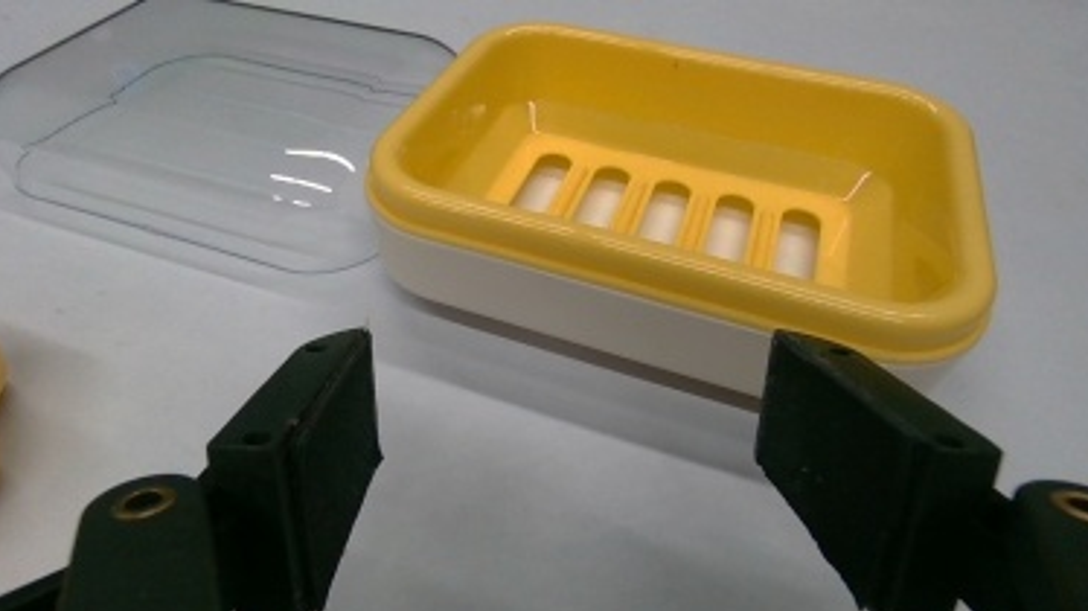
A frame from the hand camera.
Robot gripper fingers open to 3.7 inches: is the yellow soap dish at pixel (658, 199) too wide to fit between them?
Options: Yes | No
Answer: Yes
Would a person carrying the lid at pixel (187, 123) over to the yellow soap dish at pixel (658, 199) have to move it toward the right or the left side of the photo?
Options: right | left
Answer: right
